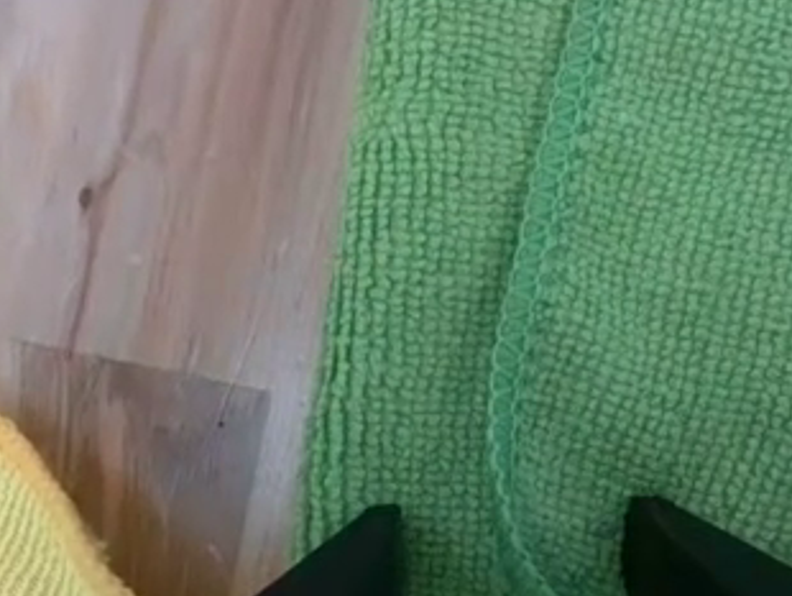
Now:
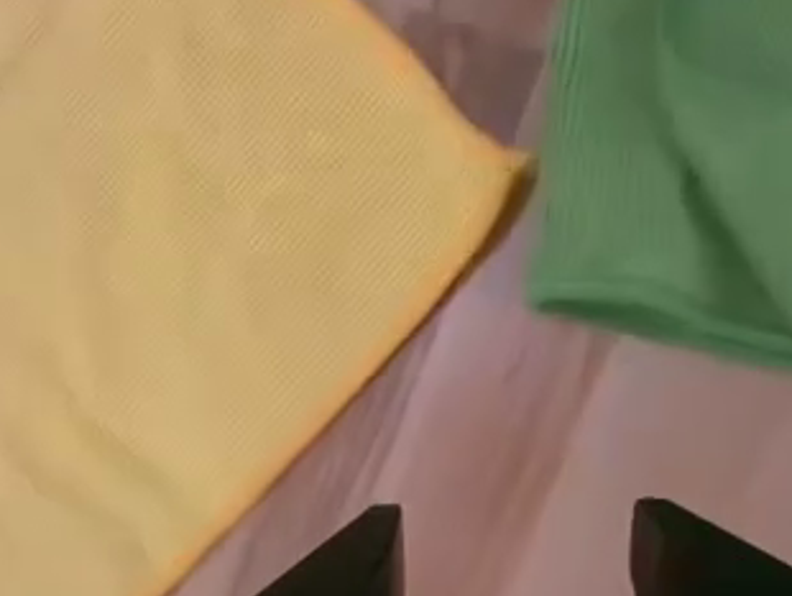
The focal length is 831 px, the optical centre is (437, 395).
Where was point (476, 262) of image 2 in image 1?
out of view
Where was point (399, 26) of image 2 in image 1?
[4, 379]
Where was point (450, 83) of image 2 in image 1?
[110, 471]
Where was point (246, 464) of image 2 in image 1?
out of view
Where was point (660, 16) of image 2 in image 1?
[465, 311]
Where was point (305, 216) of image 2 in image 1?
out of view
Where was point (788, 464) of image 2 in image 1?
out of view
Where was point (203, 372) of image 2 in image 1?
out of view
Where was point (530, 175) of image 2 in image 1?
out of view
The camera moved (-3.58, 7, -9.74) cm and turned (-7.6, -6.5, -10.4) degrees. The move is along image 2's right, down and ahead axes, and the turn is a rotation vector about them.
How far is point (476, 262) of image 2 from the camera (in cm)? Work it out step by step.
Same point in image 1: out of view, so can't triangulate
Depth ≈ 21.8 cm
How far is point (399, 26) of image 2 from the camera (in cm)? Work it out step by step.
Same point in image 1: (4, 379)
Lens distortion: small
With the camera's turn undone = (4, 379) rotated by (7.6, 6.5, 10.4) degrees = (130, 204)
Disparity in x = 130 − 399 = -269 px
Pixels from centre = 130 − 437 = -307 px
Depth = (focal length × move right − pixels from centre × move ahead) ÷ disparity = (831 × (-3.58) − (-307) × (-9.74)) ÷ (-269) = (-2974.98 − 2990.18) ÷ (-269) = -5965.16 ÷ (-269) = 22.2 cm
